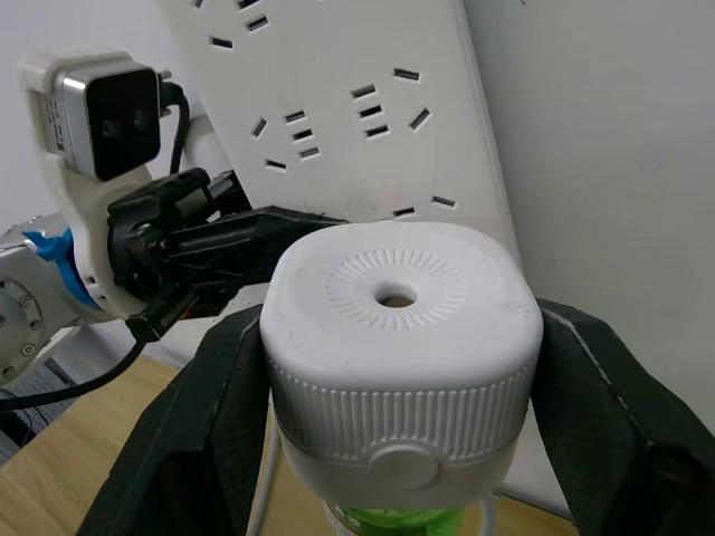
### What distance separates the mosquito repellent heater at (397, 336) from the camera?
I'd estimate 0.079 m.

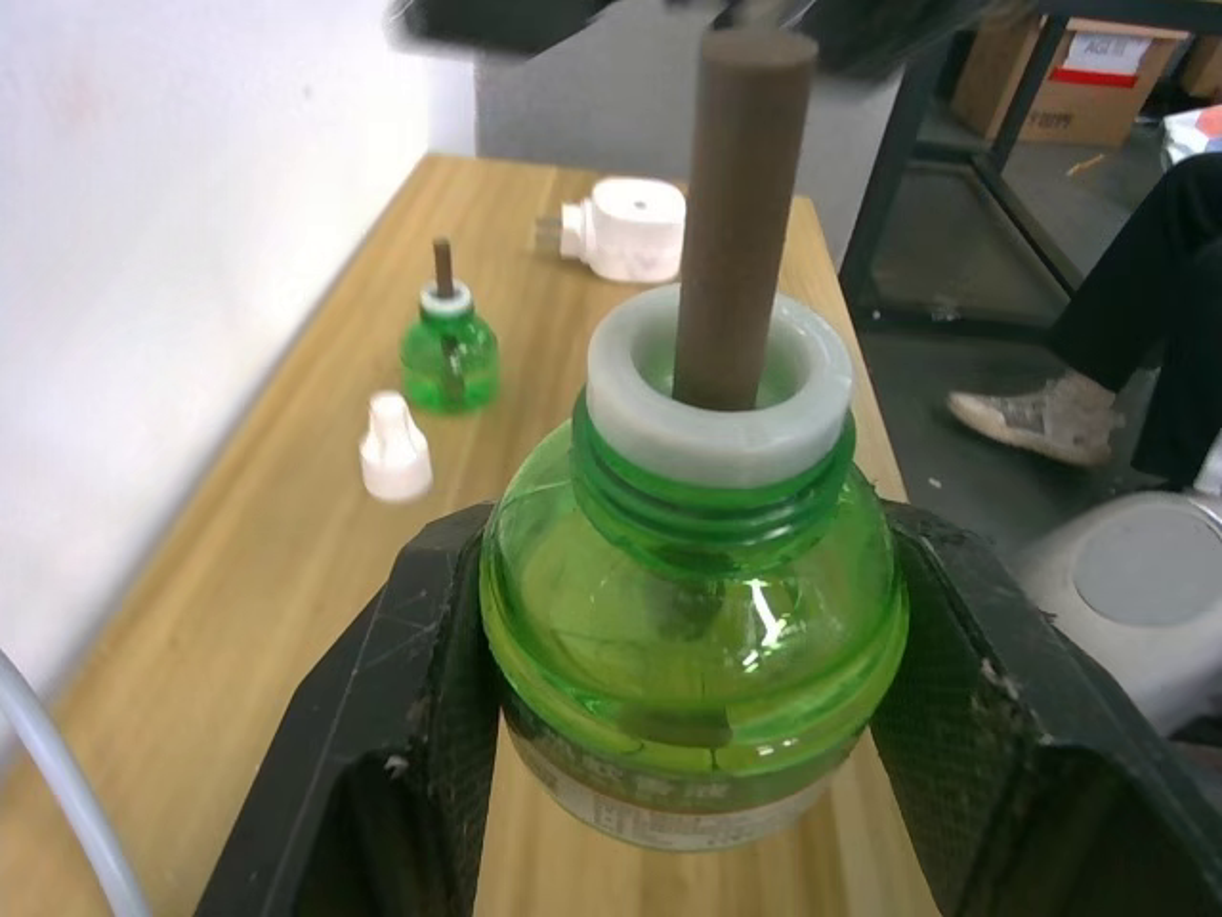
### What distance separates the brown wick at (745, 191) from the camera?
I'd estimate 0.055 m.

